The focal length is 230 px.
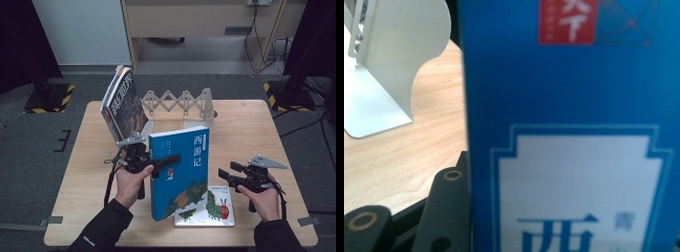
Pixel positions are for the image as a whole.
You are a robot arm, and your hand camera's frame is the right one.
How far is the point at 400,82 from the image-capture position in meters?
0.32

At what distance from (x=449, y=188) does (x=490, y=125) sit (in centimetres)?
4.1

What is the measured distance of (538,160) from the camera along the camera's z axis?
0.05m

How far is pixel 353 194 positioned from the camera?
22.1cm

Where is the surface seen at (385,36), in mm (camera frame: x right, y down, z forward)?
(-177, -126, 311)

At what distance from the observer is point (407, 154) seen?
0.946 feet

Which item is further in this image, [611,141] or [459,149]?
[459,149]

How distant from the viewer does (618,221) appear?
55 mm

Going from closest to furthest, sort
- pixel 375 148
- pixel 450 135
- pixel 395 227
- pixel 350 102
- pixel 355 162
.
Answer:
1. pixel 395 227
2. pixel 355 162
3. pixel 375 148
4. pixel 350 102
5. pixel 450 135

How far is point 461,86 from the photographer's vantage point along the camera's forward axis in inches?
18.70

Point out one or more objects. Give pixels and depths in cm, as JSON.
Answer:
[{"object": "cover", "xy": [588, 130], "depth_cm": 4.8}]

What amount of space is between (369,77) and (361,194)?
197 mm

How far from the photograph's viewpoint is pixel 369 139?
27.2 cm

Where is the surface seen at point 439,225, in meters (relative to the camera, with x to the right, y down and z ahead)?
(-0.020, 0.027, 0.061)

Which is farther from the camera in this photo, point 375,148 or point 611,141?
point 375,148

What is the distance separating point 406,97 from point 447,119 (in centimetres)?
7.7

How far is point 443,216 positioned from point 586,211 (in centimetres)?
3.9

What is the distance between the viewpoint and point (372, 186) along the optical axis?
236 mm
